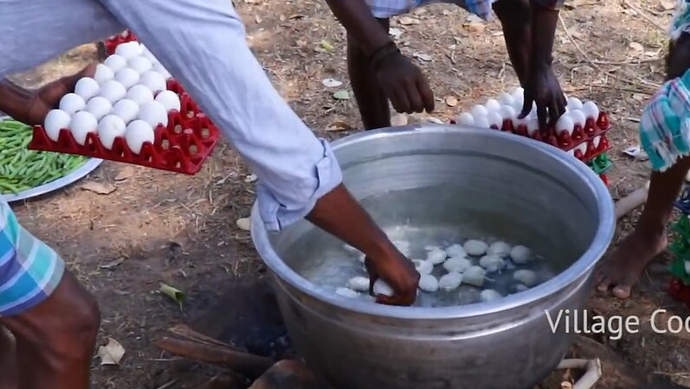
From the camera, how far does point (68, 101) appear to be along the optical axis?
96.1 inches

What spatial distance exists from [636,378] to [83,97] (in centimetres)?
166

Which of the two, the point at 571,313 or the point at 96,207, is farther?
the point at 96,207

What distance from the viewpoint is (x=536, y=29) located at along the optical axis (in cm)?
272

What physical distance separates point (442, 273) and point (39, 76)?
2391mm

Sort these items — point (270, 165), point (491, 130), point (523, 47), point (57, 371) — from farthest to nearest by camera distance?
point (523, 47)
point (491, 130)
point (57, 371)
point (270, 165)

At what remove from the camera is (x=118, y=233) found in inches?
116

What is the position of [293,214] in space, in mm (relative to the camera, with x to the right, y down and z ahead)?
(-88, 34, 1514)

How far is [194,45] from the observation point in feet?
4.24

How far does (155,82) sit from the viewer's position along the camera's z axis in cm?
264

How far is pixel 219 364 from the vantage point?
2.28 metres

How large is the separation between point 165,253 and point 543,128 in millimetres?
1248

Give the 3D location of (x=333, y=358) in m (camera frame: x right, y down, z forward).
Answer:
(-0.02, 0.34, 1.83)

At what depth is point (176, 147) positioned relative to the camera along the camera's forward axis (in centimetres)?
240

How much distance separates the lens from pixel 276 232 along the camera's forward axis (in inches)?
81.0

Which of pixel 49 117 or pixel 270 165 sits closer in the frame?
pixel 270 165

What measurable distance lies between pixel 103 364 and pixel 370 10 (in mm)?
1230

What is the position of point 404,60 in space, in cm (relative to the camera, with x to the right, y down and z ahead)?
(16, -37, 242)

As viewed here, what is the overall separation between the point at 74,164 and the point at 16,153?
0.23 m

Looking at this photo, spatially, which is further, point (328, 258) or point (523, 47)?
point (523, 47)

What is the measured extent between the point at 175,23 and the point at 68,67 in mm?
2835

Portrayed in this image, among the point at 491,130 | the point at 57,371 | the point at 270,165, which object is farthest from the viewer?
the point at 491,130

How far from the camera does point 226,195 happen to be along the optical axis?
3101 millimetres
